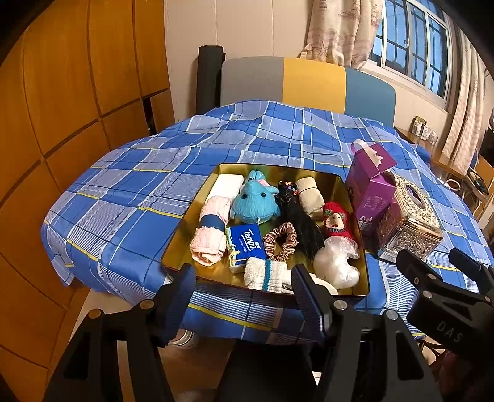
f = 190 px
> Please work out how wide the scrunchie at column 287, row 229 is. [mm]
53 mm
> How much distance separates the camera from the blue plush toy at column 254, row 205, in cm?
30.0 cm
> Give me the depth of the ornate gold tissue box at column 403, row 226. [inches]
8.3 in
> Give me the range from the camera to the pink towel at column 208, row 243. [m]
0.267 m
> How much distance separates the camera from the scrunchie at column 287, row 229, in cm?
28.2 cm
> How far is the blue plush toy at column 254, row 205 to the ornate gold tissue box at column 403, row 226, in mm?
244 mm
